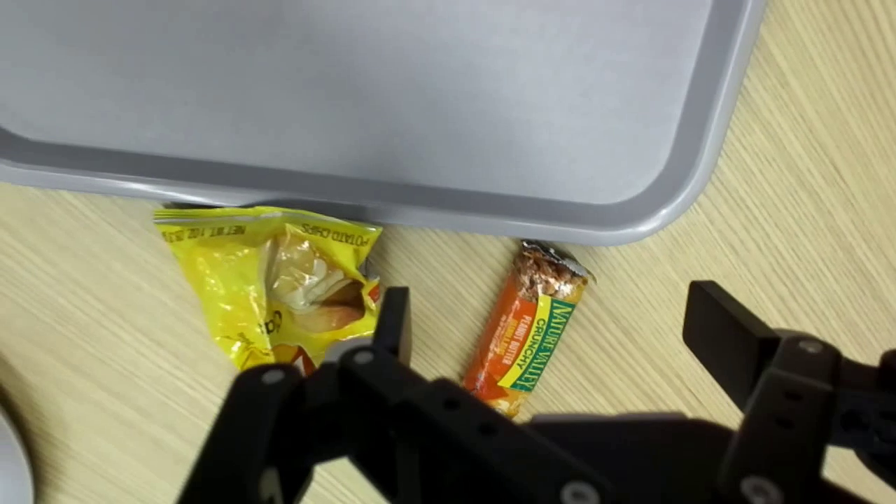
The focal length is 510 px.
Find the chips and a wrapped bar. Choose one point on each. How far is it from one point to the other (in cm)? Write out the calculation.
Chips: at (280, 280), depth ≈ 26.4 cm
Wrapped bar: at (528, 330), depth ≈ 30.5 cm
Difference across the image ≈ 13.8 cm
Depth difference = 30.5 - 26.4 = 4.1 cm
Total distance = √(difference across the image² + depth difference²) = √(13.8² + 4.1²) = 14.4 cm
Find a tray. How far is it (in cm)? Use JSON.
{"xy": [420, 105], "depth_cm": 27.4}
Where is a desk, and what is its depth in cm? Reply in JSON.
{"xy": [804, 209], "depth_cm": 31.4}
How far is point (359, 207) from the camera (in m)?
0.278
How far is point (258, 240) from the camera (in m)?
0.262
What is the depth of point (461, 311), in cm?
32.6
